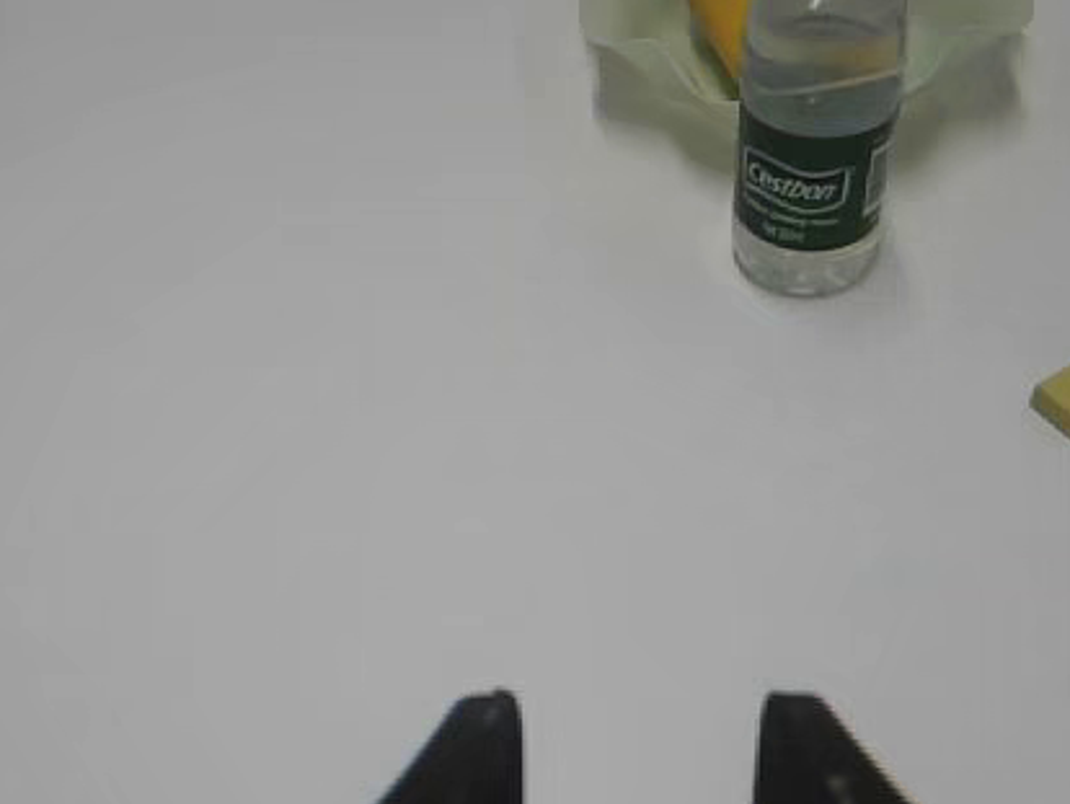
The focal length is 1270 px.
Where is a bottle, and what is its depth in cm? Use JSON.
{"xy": [823, 71], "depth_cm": 43.4}
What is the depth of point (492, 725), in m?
0.108
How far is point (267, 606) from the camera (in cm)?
41.3
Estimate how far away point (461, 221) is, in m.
0.543
